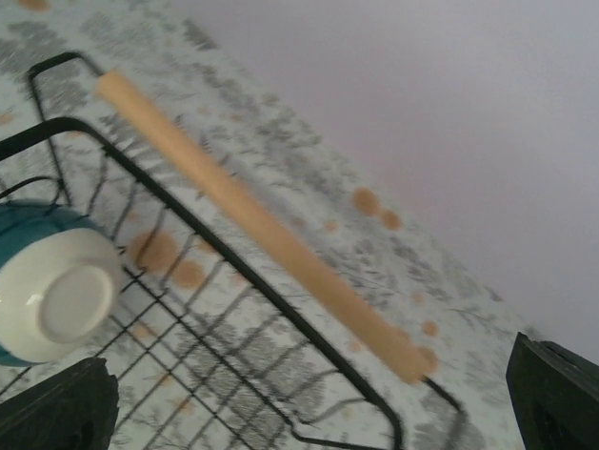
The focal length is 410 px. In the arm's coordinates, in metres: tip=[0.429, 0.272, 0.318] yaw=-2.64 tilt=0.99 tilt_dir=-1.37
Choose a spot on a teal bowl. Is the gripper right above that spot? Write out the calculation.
Teal bowl: at (22, 281)
Going straight down, the gripper lands at: (172, 425)
Offset right in the picture ~ -0.109 m
Offset up in the picture ~ 0.070 m
Picture right, in the arm's axes = (cos(yaw), sin(yaw)) = (cos(-2.64), sin(-2.64)) = (-0.877, -0.481)
Picture up, in the arm's axes = (-sin(yaw), cos(yaw)) = (0.481, -0.877)
Move = offset right * picture right + offset up * picture up = -0.109 * (-0.877, -0.481) + 0.070 * (0.481, -0.877) = (0.129, -0.009) m
Goal = tip + move = (0.429, 0.272) + (0.129, -0.009) = (0.558, 0.263) m
Length of the move = sqrt(0.129**2 + (-0.009)**2) = 0.129 m
Lined up (within 0.02 m)? 0.129 >= 0.02, so no
